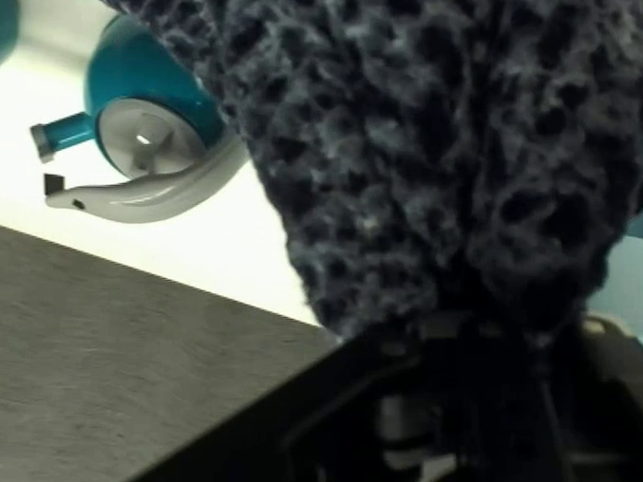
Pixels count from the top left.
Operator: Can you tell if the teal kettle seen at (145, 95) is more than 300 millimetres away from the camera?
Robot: Yes
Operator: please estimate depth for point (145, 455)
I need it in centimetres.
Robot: 104.7 centimetres
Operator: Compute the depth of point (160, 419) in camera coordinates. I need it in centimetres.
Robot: 107.8 centimetres
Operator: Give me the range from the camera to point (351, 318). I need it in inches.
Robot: 5.9 inches
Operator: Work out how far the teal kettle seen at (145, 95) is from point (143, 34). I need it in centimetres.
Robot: 4.5 centimetres
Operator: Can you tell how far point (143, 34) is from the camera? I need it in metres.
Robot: 0.422 metres
